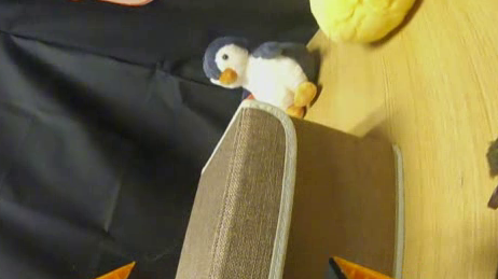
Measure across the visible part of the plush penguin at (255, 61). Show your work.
Actual size: about 21.1 cm
Edges: (210, 43), (317, 88)
Apparent size = sqrt((317 - 210)^2 + (88 - 43)^2) = 116 px
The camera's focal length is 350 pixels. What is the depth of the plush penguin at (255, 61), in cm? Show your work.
Distance = focal length * actual size / apparent size = 350 * 21.1 / 116 = 63.7 cm
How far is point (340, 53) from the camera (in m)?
0.57
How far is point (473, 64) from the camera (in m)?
0.27
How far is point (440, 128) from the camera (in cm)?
29.6
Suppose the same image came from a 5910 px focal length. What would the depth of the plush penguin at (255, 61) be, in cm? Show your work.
Distance = focal length * actual size / apparent size = 5910 * 21.1 / 116 = 1075.0 cm
